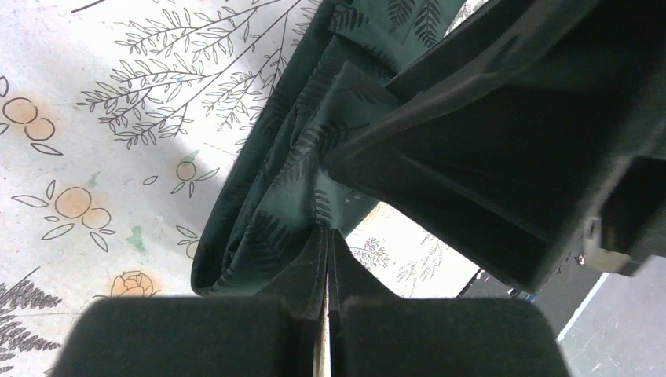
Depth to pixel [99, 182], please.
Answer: 0.13 m
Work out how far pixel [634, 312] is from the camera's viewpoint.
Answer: 0.34 m
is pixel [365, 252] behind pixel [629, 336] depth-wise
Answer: no
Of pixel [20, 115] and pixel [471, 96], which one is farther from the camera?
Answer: pixel [20, 115]
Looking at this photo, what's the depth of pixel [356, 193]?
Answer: 0.15 m
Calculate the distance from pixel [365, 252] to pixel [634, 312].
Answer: 0.33 m
